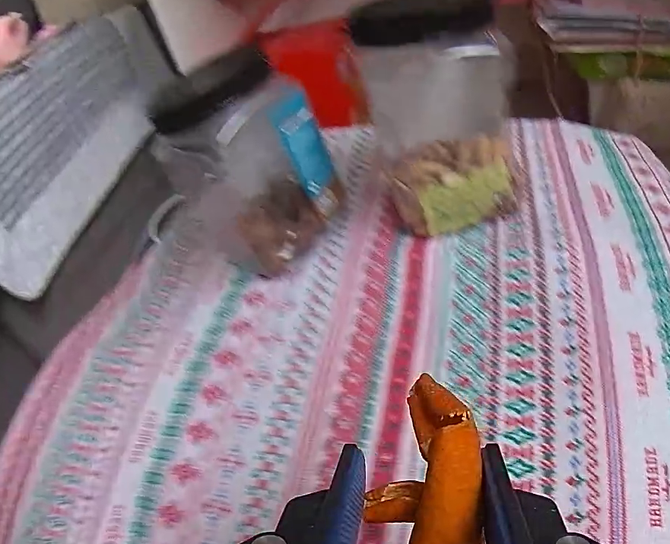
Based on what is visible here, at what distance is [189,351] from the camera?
1.115 feet

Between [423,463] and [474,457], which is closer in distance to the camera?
[474,457]

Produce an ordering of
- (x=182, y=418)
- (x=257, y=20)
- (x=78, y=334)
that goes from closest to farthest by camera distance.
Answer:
(x=182, y=418), (x=78, y=334), (x=257, y=20)

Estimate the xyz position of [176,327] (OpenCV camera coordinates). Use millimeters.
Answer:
(-131, 41, 368)

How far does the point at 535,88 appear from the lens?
99.8 centimetres

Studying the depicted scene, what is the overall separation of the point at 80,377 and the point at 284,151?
0.263 meters

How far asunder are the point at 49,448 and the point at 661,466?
0.432 m

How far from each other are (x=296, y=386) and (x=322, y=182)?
0.156 m

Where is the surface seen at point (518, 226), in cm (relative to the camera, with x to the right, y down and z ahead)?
(12.8, -3.5, 31.4)

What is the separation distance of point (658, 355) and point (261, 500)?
235 millimetres

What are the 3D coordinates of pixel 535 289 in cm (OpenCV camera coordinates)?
(12.2, 0.9, 26.7)

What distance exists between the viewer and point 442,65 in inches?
10.03

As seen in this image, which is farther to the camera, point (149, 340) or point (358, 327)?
point (149, 340)

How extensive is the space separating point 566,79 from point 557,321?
0.731 metres

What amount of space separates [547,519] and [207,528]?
218 mm

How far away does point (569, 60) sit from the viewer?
0.718 m

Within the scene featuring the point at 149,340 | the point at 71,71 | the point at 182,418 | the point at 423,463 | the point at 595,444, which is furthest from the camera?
the point at 71,71

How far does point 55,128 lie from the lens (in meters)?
0.712

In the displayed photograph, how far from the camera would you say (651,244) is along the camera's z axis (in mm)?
259

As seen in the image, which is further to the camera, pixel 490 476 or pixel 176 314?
pixel 176 314

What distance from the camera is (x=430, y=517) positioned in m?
0.083

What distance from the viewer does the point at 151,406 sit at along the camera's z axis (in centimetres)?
31.2

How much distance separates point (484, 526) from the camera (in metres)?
0.081
